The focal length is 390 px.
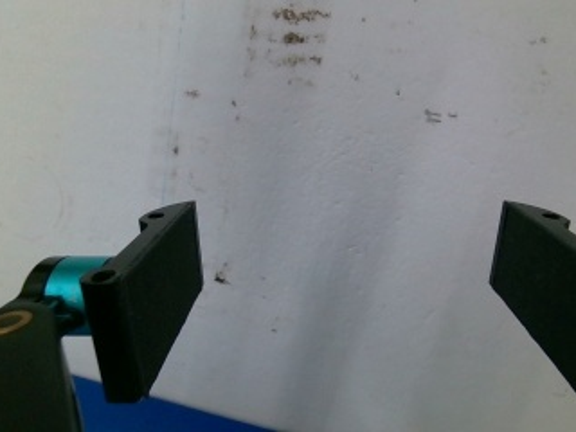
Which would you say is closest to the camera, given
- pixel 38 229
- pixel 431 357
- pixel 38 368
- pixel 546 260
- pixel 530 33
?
pixel 38 368

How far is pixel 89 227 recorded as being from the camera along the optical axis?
9.31 inches

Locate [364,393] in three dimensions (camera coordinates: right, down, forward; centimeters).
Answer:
(4.4, 10.2, 22.2)

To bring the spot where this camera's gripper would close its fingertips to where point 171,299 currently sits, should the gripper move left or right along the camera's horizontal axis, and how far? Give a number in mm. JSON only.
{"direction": "left", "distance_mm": 43}

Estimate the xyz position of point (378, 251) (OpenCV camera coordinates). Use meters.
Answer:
(0.049, 0.019, 0.207)

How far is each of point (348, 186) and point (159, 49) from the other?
12.4 cm

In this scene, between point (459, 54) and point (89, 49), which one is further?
point (89, 49)

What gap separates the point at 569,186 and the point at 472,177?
0.047 m

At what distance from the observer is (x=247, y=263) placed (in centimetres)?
22.2

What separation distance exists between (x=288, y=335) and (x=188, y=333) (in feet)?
0.200

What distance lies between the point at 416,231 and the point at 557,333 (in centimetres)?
12.5

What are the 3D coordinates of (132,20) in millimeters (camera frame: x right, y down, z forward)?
(-82, -104, 212)

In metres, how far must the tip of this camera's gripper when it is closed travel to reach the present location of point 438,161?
0.107

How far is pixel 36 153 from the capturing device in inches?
9.24

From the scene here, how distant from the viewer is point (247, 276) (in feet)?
0.733

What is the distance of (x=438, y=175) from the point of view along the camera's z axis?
0.642ft

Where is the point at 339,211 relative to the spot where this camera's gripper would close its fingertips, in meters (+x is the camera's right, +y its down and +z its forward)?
(0.011, -0.010, 0.095)

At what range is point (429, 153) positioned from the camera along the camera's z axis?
0.195 meters

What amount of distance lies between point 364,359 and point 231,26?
0.636 feet

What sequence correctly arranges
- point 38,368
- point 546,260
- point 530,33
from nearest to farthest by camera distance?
point 38,368 < point 546,260 < point 530,33

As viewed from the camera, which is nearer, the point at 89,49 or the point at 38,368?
the point at 38,368

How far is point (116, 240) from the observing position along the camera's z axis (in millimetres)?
234

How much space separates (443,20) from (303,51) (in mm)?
70

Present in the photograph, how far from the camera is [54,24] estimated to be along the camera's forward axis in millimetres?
220

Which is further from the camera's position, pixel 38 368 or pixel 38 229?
pixel 38 229

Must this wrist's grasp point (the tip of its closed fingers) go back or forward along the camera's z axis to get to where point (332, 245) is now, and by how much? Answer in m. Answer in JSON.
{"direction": "forward", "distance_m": 0.099}

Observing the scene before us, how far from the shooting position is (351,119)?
19.9 cm
